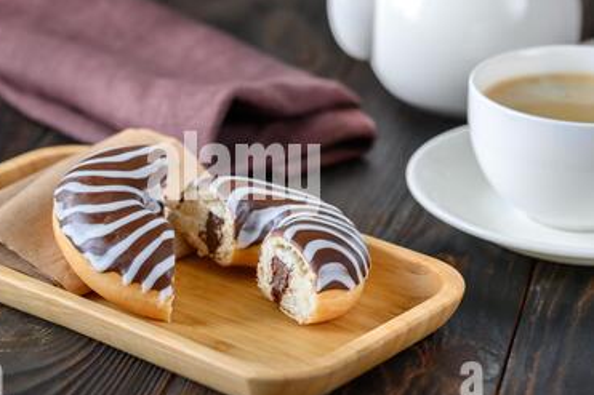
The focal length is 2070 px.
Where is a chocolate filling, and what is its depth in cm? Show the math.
Position in the image: (279, 279)
Edge pixels: (277, 258), (279, 303)
Span in the image = √((279 - 277)² + (303 - 258)²) = 45 px
Physical span ≈ 2.0 cm
Depth = focal length · physical span / span in the image = 2070 · 2.0 / 45 = 92.0 cm
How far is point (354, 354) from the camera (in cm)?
84.9
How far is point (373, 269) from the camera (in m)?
0.94
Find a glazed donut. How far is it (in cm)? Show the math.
Position in the image: (277, 243)
Edge pixels: (184, 192), (362, 288)
Span in the image = √((362 - 184)² + (288 - 192)²) = 202 px
Physical span ≈ 8.9 cm
Depth = focal length · physical span / span in the image = 2070 · 8.9 / 202 = 91.2 cm
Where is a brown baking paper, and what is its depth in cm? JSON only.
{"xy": [34, 213], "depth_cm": 95.9}
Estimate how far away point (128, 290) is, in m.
0.90
